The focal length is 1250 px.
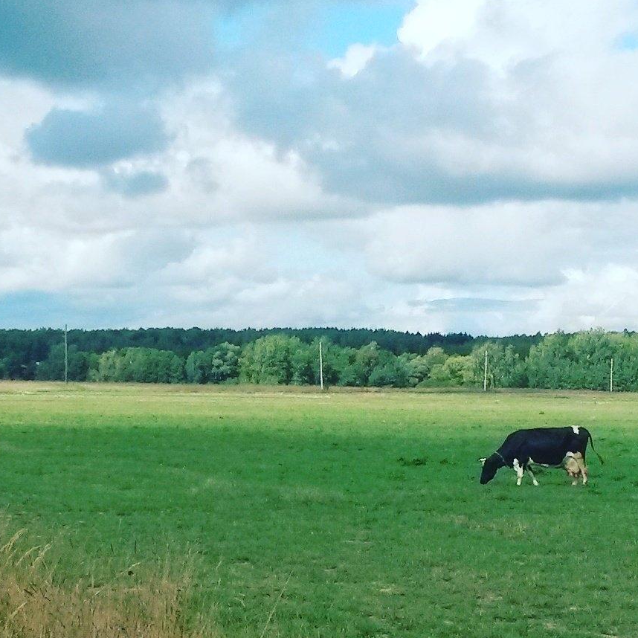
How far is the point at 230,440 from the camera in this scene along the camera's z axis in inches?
1710

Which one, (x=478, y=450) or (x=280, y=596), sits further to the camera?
(x=478, y=450)

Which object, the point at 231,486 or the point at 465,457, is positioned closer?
the point at 231,486

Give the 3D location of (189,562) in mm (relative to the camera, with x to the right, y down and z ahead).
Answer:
(-1417, 2684, 13546)

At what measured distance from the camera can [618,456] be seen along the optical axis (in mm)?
39823

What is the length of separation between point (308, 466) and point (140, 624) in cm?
2414

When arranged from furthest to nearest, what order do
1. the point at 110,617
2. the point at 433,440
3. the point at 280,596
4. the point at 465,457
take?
the point at 433,440
the point at 465,457
the point at 280,596
the point at 110,617

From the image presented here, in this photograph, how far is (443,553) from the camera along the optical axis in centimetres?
1891

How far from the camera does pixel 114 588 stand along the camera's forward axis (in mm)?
11459

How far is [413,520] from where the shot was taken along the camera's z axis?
22823 millimetres

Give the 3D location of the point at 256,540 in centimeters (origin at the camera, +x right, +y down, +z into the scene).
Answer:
(-98, 349, 1941)

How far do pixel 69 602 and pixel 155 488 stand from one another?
55.5ft

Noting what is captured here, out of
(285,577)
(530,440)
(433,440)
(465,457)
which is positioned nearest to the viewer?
(285,577)

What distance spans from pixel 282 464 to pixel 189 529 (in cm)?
1367

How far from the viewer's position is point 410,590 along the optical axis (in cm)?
1562

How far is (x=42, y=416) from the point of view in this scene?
201 feet

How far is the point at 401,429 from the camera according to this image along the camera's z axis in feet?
174

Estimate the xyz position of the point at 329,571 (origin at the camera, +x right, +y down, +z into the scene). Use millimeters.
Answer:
(152, 3447, 16884)

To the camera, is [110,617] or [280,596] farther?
[280,596]

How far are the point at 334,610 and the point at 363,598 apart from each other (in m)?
0.95

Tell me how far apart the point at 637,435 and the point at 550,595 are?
124 ft

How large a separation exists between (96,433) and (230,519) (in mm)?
24813

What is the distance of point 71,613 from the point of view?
950 cm
